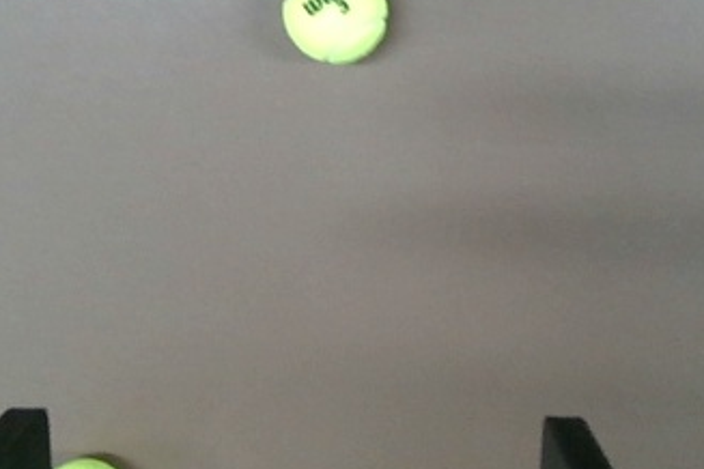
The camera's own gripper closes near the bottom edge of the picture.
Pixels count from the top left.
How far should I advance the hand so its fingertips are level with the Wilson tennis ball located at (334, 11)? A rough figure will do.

38 cm

